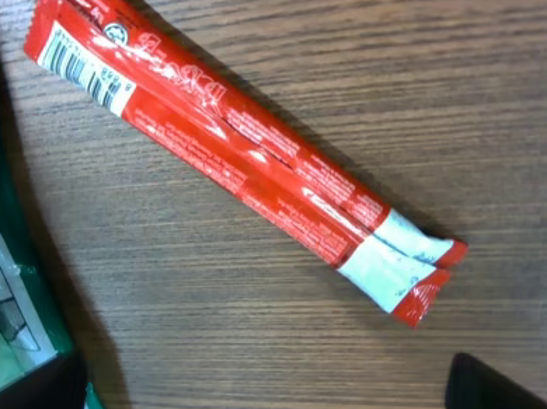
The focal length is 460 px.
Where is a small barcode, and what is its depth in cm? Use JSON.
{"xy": [66, 56], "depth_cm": 13.7}
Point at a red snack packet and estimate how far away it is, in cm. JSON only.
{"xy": [166, 69], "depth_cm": 13.2}
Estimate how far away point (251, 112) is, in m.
0.133
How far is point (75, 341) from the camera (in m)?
0.189
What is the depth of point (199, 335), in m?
0.177
